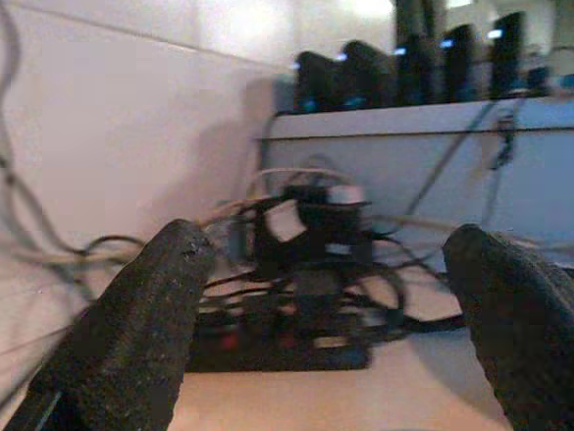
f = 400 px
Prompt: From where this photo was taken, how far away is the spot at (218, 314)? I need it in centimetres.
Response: 38.1 centimetres.

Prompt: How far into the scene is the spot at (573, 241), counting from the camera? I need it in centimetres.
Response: 45.7 centimetres.

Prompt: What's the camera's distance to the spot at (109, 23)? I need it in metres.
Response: 0.472 metres.

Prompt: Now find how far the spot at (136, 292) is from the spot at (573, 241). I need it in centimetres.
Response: 53.0 centimetres.

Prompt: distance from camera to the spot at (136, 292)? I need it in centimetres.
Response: 7.1 centimetres.

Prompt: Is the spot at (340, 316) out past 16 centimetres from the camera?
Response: Yes.

